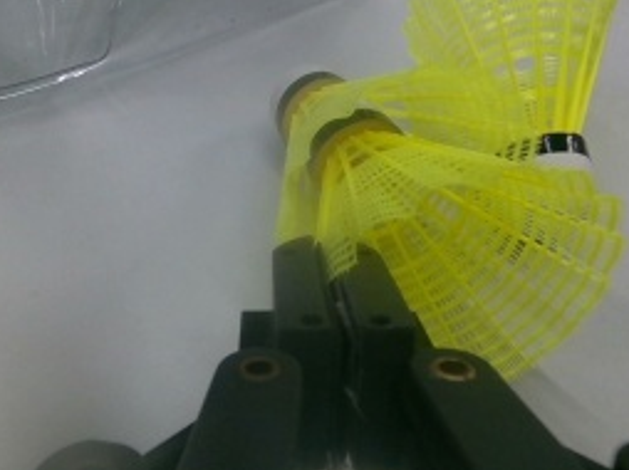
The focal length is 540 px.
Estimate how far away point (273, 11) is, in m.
0.23
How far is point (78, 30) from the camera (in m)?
0.23
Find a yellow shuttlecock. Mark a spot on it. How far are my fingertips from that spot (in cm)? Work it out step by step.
Where the fingertips would meet: pixel (316, 280), depth ≈ 11.2 cm
Yellow shuttlecock: pixel (508, 8), depth ≈ 14.8 cm
Forward = object depth - fingertip depth = 14.8 - 11.2 = 3.6 cm
Right of the fingertips ≈ 5.6 cm
Down from the fingertips ≈ -7.3 cm
Distance = √(forward² + right² + down²) = √(3.6² + 5.6² + (-7.3)²) = 9.9 cm
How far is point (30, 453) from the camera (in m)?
0.12
